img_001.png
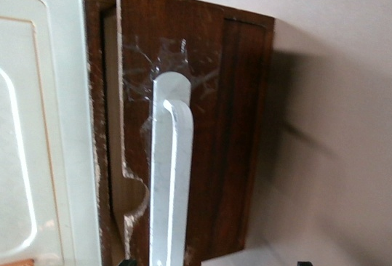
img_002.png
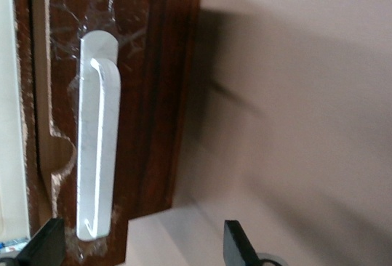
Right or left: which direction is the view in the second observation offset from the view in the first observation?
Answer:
right
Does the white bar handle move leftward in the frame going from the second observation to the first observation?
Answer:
no
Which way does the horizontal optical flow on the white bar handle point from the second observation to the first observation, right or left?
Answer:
right
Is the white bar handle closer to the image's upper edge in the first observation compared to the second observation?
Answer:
no
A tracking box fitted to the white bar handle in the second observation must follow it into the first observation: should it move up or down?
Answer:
down
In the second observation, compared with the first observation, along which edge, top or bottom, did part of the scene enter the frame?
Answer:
bottom
